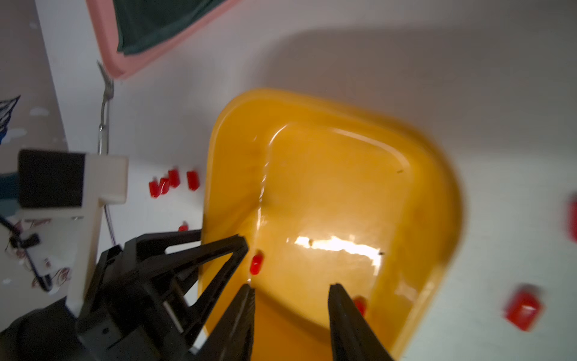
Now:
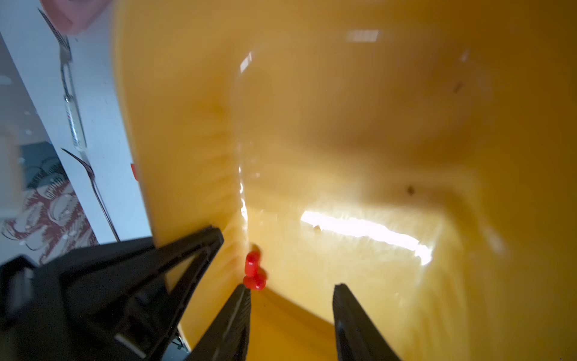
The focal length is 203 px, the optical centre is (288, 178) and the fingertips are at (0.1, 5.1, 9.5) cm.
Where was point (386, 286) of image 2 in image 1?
[352, 287]
